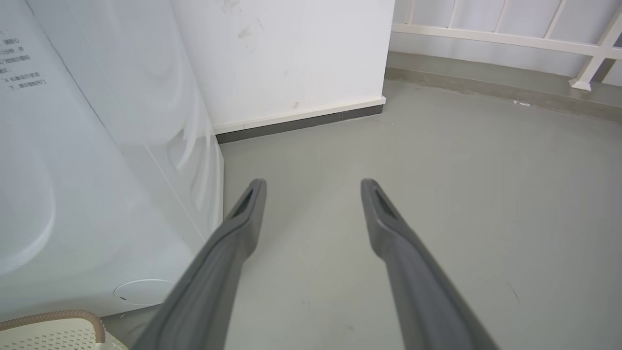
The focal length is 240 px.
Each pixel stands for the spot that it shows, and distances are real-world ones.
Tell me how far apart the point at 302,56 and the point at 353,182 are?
452mm

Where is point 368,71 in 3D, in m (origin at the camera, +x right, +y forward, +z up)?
(0.220, 0.887, 0.372)

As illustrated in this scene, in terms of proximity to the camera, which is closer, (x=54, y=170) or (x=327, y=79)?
(x=54, y=170)

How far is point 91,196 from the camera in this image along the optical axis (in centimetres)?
27.4

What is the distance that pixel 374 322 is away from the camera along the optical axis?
1.514 ft

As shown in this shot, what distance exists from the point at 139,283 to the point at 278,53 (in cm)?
71.4

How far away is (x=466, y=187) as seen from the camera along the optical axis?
2.291 ft

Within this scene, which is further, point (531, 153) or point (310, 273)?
point (531, 153)

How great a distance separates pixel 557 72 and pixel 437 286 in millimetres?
1757

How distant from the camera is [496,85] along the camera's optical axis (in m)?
1.072

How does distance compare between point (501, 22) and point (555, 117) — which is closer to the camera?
point (555, 117)

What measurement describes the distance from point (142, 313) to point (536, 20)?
1.831 m

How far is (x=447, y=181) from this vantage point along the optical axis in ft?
2.375

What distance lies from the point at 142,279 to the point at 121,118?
291mm

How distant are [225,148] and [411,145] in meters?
0.688

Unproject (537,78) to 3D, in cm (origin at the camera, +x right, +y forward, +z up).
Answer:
(108.6, 109.9, 44.3)

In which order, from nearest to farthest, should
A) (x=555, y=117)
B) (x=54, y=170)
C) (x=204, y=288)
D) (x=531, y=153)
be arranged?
(x=204, y=288) < (x=54, y=170) < (x=531, y=153) < (x=555, y=117)

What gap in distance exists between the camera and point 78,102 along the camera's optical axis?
8.29 inches

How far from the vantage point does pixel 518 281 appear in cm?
49.4

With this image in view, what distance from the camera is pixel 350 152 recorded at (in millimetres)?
847

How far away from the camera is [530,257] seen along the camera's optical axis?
1.742ft

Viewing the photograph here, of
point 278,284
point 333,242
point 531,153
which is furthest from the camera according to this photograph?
point 531,153

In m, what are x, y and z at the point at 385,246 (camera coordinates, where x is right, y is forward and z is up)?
(0.028, 0.087, -0.027)
